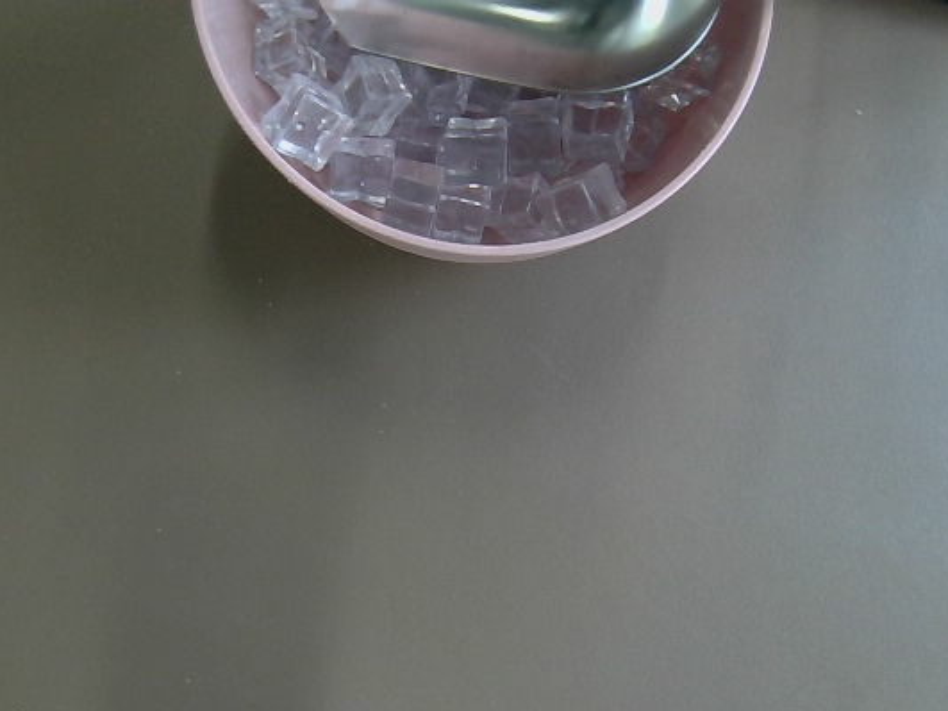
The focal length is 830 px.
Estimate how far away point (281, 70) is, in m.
0.313
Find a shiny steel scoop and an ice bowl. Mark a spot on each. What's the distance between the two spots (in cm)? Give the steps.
Shiny steel scoop: pixel (581, 45), depth ≈ 29.3 cm
Ice bowl: pixel (743, 27), depth ≈ 30.1 cm
Difference in the image plane ≈ 6.2 cm
Depth difference = 30.1 − 29.3 = 0.8 cm
Straight-line distance = √(difference in the image plane² + depth difference²) = √(6.2² + 0.8²) = 6.3 cm
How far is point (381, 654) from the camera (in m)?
0.356
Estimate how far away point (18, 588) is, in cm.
34.9
